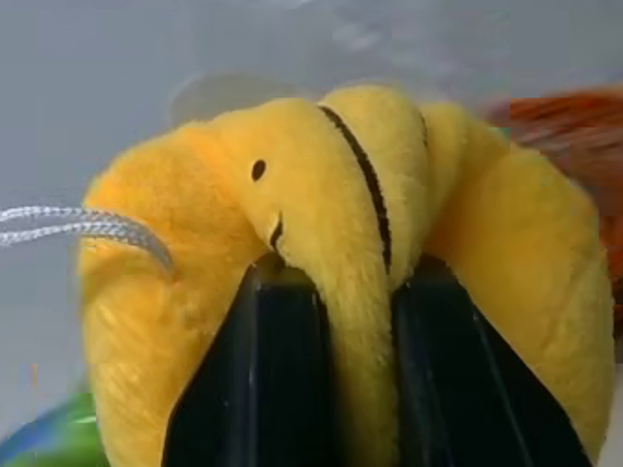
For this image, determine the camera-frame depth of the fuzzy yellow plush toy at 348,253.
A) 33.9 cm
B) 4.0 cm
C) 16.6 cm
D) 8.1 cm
D
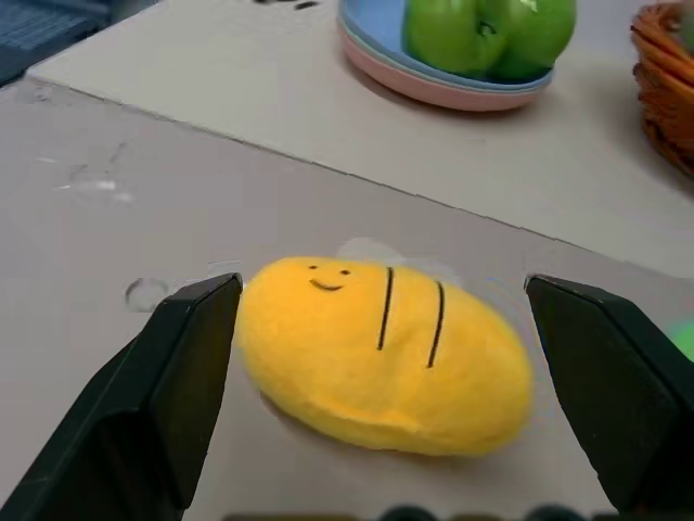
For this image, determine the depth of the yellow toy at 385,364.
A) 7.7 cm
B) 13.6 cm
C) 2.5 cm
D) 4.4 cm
B
